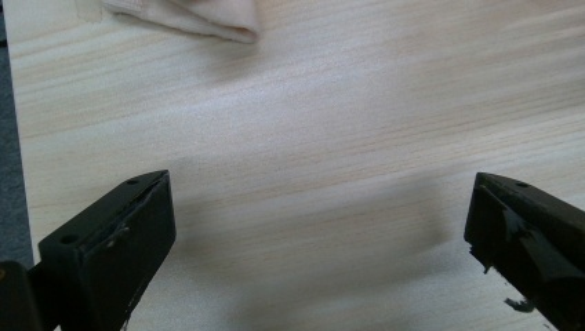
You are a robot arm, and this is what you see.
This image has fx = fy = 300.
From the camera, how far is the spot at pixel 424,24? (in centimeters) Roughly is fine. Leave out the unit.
11
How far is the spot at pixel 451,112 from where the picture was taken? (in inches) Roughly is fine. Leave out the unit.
4
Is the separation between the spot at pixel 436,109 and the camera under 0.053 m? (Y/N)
N
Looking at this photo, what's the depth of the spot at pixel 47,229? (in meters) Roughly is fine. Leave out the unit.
0.10
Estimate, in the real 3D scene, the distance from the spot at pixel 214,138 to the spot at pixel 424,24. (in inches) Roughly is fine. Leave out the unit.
4
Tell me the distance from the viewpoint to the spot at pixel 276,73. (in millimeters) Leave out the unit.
110
